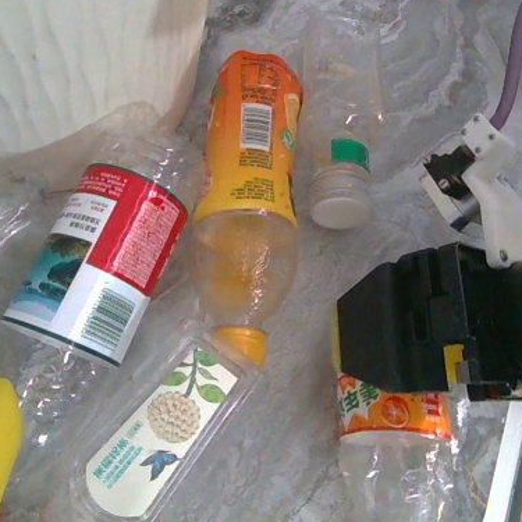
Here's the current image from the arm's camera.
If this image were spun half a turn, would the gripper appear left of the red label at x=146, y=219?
Yes
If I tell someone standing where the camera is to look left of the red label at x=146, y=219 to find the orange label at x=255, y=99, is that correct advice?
No
